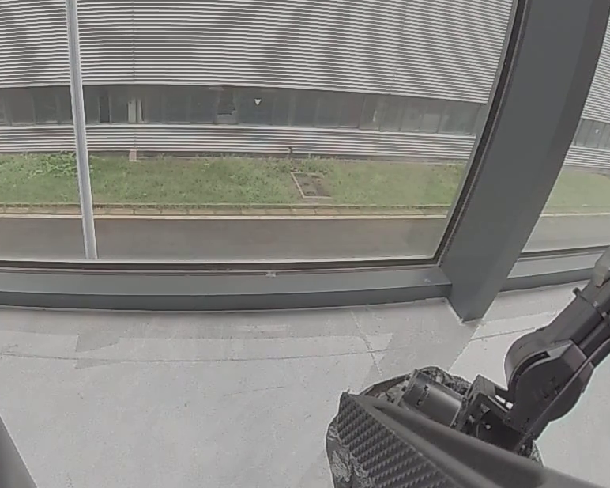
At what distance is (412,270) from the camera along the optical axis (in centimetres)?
102.0

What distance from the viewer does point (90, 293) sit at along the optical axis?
727 millimetres

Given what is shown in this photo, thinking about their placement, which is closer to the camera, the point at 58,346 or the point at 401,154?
the point at 58,346

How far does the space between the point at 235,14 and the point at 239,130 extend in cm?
20.0

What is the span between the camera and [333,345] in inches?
33.01

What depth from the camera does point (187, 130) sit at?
67.4 centimetres

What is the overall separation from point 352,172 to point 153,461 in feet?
2.053

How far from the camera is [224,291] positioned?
829 millimetres

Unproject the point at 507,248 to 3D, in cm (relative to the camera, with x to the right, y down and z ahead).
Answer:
(41.4, 1.5, 85.7)

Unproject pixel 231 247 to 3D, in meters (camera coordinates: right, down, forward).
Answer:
(-0.149, 0.009, 0.856)

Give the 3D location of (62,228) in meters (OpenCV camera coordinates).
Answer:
(-0.466, -0.023, 0.704)

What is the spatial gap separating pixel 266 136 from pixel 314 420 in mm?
498

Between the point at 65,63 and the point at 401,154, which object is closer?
the point at 65,63

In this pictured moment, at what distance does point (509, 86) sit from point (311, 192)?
450mm

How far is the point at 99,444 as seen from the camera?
548mm

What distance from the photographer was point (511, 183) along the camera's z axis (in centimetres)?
82.2

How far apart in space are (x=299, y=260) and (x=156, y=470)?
52.4 cm

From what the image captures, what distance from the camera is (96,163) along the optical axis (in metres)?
0.651

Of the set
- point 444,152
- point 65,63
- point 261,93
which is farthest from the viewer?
point 444,152

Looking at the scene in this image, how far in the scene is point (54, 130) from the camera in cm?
58.9

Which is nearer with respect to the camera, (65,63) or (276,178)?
(65,63)

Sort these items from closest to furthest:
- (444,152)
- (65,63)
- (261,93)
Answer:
1. (65,63)
2. (261,93)
3. (444,152)

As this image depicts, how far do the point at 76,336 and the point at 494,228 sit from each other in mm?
857
